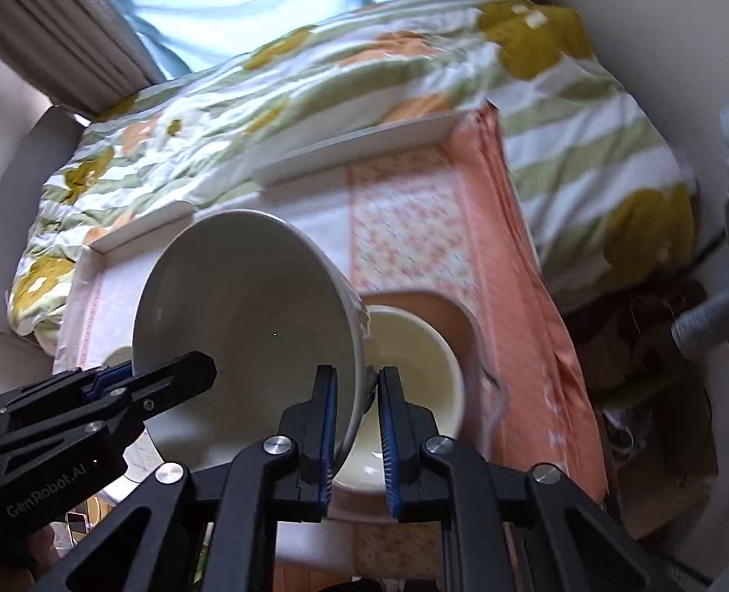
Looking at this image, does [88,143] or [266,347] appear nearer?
[266,347]

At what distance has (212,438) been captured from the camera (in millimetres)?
127

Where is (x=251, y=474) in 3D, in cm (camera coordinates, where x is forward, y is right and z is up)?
(6.3, -2.3, -3.7)

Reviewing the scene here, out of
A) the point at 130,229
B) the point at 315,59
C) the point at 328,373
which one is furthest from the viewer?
the point at 315,59

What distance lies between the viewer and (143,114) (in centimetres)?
107.7

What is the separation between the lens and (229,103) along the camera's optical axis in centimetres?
86.4

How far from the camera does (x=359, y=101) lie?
629 mm

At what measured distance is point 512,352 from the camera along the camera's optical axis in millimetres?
239

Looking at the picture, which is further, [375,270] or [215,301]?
[375,270]

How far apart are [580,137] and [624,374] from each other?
0.519 metres

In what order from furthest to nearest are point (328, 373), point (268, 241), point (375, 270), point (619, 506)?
point (619, 506)
point (375, 270)
point (268, 241)
point (328, 373)

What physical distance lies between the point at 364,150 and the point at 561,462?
33.3cm

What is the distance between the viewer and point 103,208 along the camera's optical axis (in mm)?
870

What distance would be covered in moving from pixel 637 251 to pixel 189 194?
875mm

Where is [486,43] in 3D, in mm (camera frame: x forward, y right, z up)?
(585, 270, 544)

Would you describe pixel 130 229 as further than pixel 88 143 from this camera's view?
No

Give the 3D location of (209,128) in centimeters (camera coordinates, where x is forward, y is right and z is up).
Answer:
(84.7, -43.9, 47.4)

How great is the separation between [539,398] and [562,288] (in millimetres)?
363

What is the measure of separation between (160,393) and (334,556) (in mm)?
211

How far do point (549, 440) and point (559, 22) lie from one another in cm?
74.0

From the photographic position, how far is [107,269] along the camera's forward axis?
1.491 ft

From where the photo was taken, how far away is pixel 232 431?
0.445ft

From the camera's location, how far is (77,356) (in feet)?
1.322
